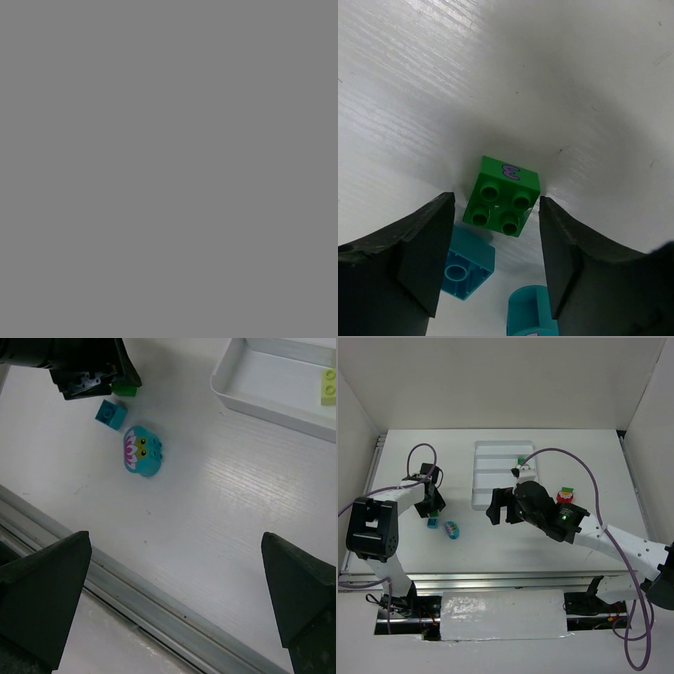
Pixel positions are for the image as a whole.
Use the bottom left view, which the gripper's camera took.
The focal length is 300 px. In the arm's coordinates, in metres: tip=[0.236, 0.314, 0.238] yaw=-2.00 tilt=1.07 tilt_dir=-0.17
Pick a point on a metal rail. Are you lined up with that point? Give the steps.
Metal rail: at (163, 611)
Spot straight below the gripper: (263, 541)
Offset right in the picture ≈ -0.133 m
Offset up in the picture ≈ -0.091 m
Picture right, in the arm's axes = (cos(yaw), sin(yaw)) = (cos(-2.00), sin(-2.00)) = (-0.416, -0.909)
Picture up, in the arm's axes = (-sin(yaw), cos(yaw)) = (0.909, -0.416)
Move = offset right × picture right + offset up × picture up = -0.133 × (-0.416, -0.909) + (-0.091) × (0.909, -0.416) = (-0.027, 0.159) m
New position = tip + move = (0.236, 0.314) + (-0.027, 0.159) = (0.209, 0.473) m
Length of the move = √((-0.027)² + 0.159²) = 0.161 m
Lined up (within 0.02 m)? 0.161 ≥ 0.02, so no
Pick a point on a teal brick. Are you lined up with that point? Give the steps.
Teal brick: at (111, 412)
Spot straight below the gripper: (263, 541)
Offset right in the picture ≈ -0.197 m
Offset up in the picture ≈ 0.179 m
Picture right, in the arm's axes = (cos(yaw), sin(yaw)) = (cos(-2.00), sin(-2.00)) = (-0.416, -0.909)
Picture up, in the arm's axes = (-sin(yaw), cos(yaw)) = (0.909, -0.416)
Move = offset right × picture right + offset up × picture up = -0.197 × (-0.416, -0.909) + 0.179 × (0.909, -0.416) = (0.245, 0.105) m
New position = tip + move = (0.236, 0.314) + (0.245, 0.105) = (0.481, 0.419) m
Length of the move = √(0.245² + 0.105²) = 0.267 m
Lined up (within 0.02 m)? 0.267 ≥ 0.02, so no
